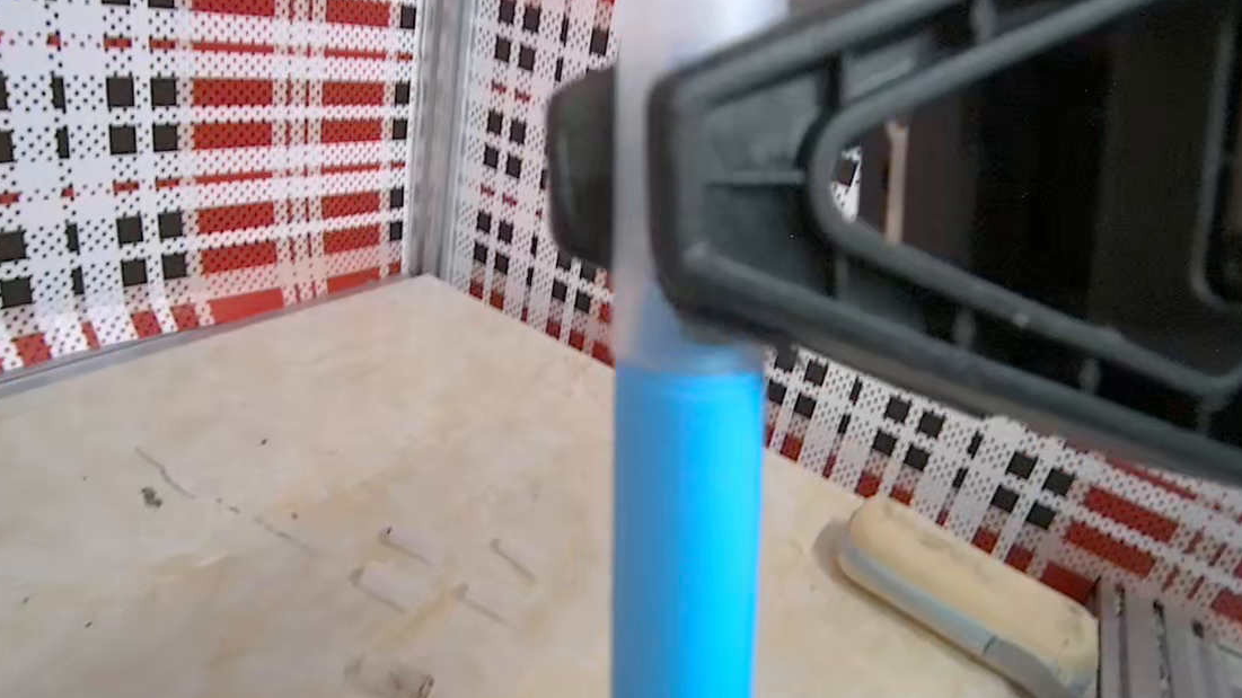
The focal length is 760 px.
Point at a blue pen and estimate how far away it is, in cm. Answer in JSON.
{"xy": [680, 602], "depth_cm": 6.4}
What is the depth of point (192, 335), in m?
0.635
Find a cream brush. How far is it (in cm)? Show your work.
Location: (962, 602)
Opposite edges: (951, 645), (1005, 566)
Span in the image = sqrt((1005 - 951)^2 + (645 - 566)^2) = 96 px
Actual span: about 6.5 cm
Depth = focal length * actual span / span in the image = 760 * 6.5 / 96 = 51.5 cm
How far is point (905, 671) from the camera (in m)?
0.490
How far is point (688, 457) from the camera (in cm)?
6.3
